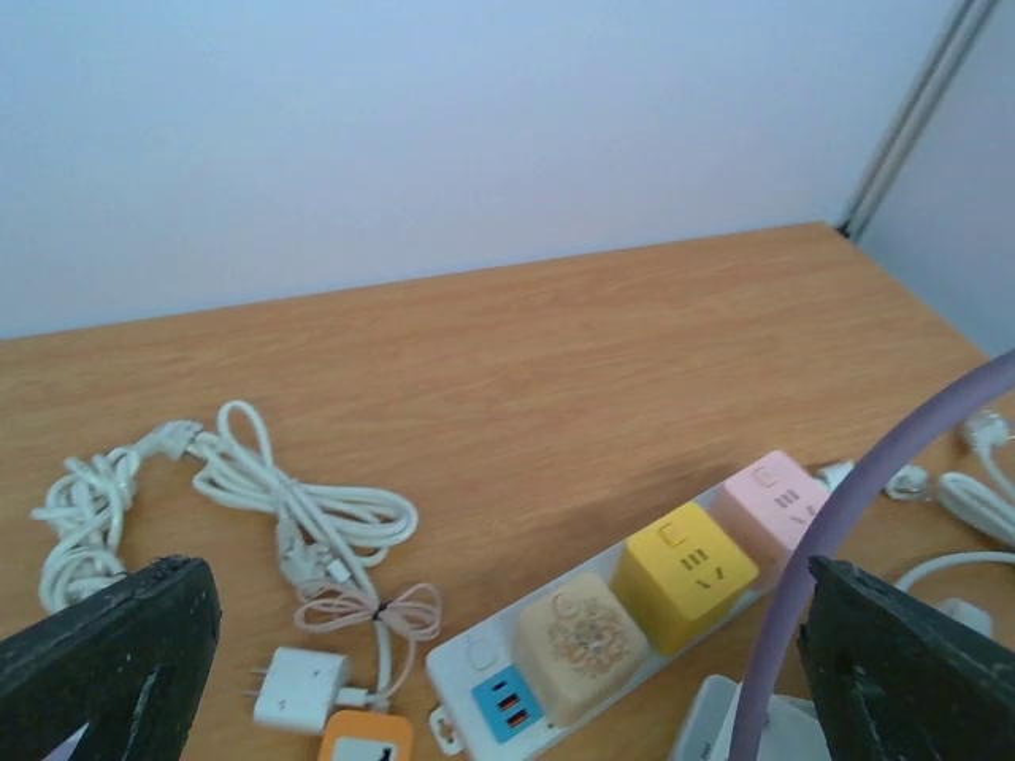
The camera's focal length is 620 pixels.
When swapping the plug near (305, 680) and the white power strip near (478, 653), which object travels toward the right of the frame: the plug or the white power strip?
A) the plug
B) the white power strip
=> A
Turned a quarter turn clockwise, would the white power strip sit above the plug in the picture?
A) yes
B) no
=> B
